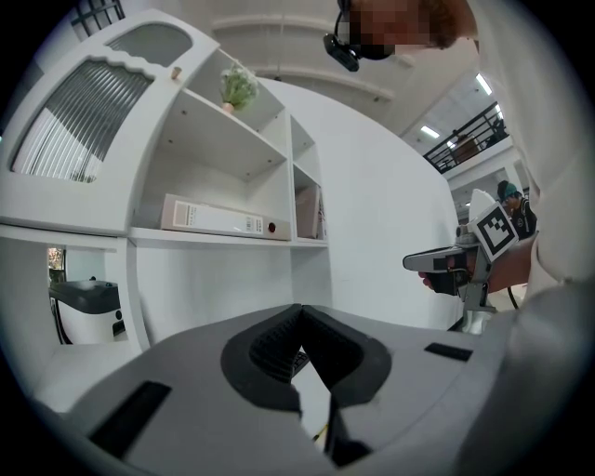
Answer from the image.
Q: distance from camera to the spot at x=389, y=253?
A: 100.1 centimetres.
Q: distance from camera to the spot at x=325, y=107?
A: 115.4 centimetres.
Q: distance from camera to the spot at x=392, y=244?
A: 101.8 centimetres.
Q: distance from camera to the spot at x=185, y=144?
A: 31.3 centimetres.
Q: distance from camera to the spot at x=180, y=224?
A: 18.6 centimetres.
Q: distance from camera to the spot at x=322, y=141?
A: 103.3 centimetres.
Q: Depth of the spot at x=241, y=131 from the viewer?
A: 32.7 centimetres.
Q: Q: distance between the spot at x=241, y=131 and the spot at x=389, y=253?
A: 118.7 centimetres.
